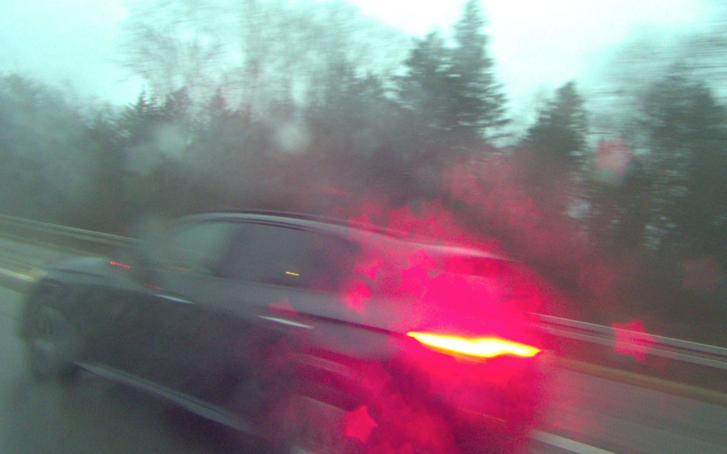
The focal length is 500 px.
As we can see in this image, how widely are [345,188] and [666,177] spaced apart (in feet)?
82.9

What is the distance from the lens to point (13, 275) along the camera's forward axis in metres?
9.82

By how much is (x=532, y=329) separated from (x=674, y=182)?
103 feet

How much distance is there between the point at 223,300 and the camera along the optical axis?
3173mm

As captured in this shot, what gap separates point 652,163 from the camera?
29.4 meters

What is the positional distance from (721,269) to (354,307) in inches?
1141

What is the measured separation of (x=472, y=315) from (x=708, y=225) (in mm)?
28874

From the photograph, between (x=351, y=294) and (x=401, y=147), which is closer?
(x=351, y=294)

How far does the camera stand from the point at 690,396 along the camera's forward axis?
736cm

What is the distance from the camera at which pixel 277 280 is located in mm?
3413

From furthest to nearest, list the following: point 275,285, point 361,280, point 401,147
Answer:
point 401,147 → point 275,285 → point 361,280

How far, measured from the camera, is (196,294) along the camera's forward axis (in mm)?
3350

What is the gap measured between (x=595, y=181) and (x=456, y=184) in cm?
2167

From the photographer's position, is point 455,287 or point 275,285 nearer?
point 455,287

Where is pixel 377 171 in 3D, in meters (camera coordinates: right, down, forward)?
(1.81, -7.07, 66.47)

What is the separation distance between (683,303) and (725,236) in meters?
16.0

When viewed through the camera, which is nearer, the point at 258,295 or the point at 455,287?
the point at 455,287

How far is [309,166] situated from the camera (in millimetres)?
37119

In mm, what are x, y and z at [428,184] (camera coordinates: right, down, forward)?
(4707, -2958, 36157)

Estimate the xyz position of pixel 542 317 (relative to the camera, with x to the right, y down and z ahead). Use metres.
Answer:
(0.83, 0.40, 2.30)

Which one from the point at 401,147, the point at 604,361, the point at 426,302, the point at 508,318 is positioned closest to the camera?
the point at 508,318

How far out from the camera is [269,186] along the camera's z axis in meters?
20.7

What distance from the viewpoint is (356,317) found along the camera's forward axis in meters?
2.84
